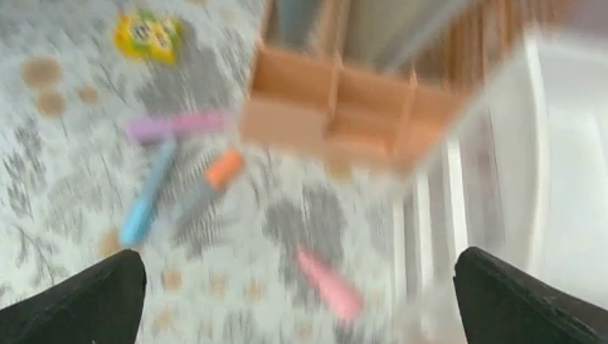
point (387,47) z distance from camera: 0.53m.
point (305,80) z distance from camera: 0.56m.
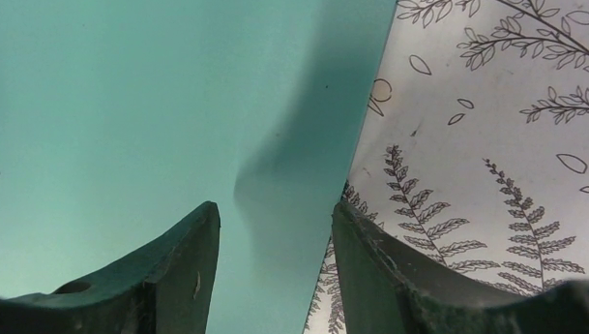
point (321,108) z distance from camera: 0.14m.
point (205,228) z distance from camera: 0.12m.
